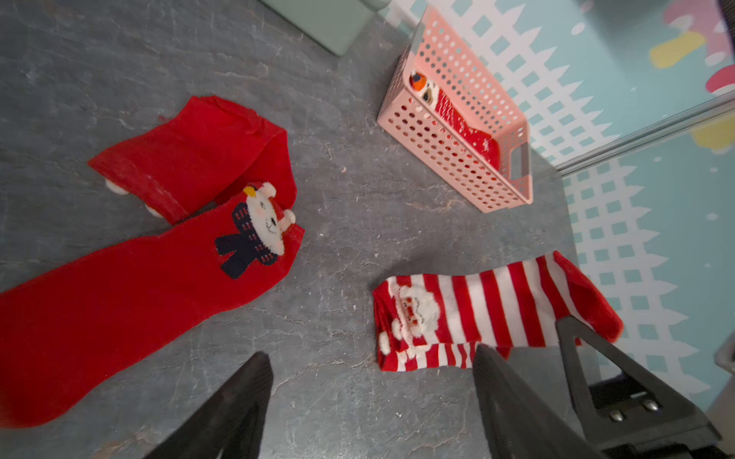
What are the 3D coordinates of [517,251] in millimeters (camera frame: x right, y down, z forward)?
(299, 55, 525)

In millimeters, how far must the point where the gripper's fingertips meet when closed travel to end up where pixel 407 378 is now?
247

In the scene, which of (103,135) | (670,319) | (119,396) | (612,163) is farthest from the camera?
(612,163)

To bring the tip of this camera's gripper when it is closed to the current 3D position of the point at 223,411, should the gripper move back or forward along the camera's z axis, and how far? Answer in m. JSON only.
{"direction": "back", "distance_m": 0.027}

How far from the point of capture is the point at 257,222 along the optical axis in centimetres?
22.3

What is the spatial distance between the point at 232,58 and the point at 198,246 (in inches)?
8.36

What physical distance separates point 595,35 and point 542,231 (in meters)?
0.387

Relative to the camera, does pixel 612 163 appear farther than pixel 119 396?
Yes

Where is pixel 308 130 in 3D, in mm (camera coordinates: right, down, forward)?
(-78, -109, 323)

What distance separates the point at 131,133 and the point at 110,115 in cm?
2.0

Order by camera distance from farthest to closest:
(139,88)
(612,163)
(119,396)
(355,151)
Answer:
(612,163)
(355,151)
(139,88)
(119,396)

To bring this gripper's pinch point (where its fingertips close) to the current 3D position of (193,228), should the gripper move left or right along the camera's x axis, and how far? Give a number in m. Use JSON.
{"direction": "left", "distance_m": 0.140}

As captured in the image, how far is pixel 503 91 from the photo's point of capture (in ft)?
1.624

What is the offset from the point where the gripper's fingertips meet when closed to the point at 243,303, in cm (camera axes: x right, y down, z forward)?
(-11.3, 1.6, 13.2)

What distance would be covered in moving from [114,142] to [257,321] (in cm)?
18.5

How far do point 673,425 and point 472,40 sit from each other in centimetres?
61.5

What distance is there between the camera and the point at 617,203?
70.5 cm

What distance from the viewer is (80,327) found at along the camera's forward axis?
172 millimetres

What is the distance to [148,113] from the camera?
0.233 metres

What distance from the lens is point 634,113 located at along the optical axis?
0.648m

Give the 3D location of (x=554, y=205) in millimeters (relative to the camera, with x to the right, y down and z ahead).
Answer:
(502, -44, 703)

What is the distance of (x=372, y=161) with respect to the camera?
0.368 meters

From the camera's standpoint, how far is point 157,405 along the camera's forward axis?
186mm

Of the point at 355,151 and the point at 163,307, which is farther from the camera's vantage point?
the point at 355,151

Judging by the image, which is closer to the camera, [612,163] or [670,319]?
[670,319]

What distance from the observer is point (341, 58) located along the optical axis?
0.390 metres

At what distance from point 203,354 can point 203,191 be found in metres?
0.127
